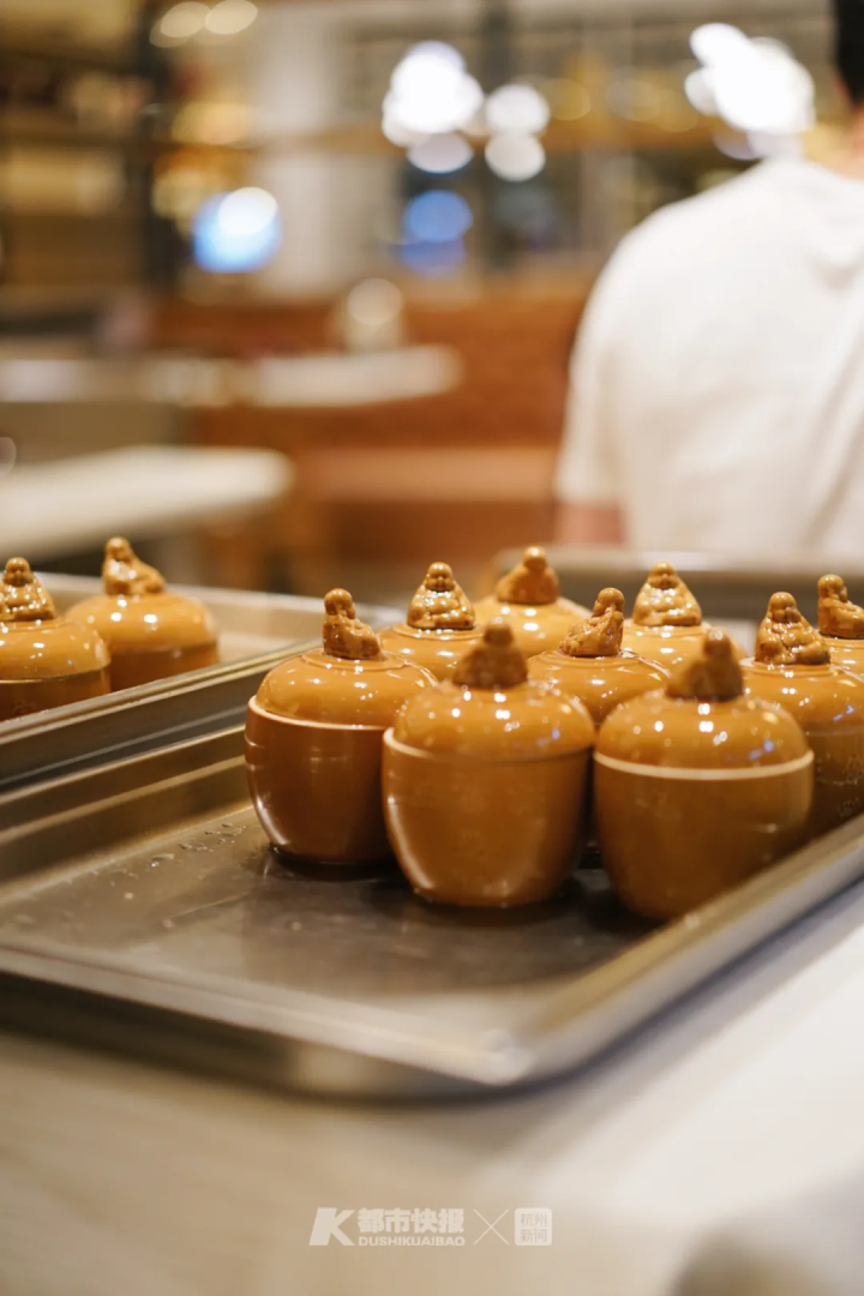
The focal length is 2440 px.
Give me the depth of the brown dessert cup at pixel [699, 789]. 0.901 meters
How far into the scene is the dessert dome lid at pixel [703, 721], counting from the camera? 0.906 meters
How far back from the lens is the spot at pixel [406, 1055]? 0.793 meters
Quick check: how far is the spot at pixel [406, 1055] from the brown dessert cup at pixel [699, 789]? 0.172 meters
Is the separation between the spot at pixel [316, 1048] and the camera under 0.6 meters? No
